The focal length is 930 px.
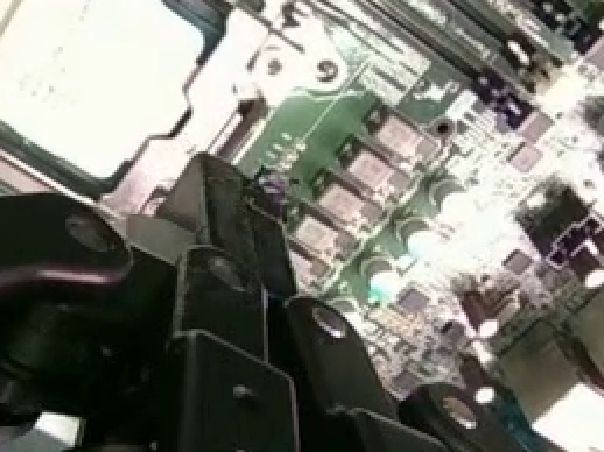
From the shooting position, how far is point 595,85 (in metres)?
0.23

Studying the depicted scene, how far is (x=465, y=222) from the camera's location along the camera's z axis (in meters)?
0.24

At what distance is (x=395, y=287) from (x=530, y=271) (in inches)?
1.49

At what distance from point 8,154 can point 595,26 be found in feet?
0.43

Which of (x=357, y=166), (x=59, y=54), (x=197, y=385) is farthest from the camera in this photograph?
(x=357, y=166)

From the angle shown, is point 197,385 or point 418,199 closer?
point 197,385

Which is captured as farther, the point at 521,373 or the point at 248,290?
the point at 521,373

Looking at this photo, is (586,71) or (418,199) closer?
(586,71)

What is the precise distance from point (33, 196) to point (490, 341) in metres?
0.17

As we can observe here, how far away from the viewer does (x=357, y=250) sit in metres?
0.24

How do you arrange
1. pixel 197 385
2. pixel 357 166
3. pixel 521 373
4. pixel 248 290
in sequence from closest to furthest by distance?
pixel 197 385, pixel 248 290, pixel 357 166, pixel 521 373

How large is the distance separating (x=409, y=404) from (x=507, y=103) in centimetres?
10.6

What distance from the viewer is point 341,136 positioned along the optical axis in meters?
0.23

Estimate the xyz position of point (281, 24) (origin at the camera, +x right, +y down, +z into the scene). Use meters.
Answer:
(-0.005, -0.044, 0.207)

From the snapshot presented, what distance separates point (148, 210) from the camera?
0.721ft

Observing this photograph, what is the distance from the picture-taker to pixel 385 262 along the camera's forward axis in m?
0.24

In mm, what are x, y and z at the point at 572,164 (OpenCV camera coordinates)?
(64, -15, 237)

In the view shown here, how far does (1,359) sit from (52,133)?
0.12 meters

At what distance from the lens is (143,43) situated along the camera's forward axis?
200 mm

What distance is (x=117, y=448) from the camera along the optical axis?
0.283ft

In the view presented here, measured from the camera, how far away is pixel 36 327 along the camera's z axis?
101 millimetres

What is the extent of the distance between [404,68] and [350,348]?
110mm

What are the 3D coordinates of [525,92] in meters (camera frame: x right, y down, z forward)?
(0.048, -0.029, 0.212)
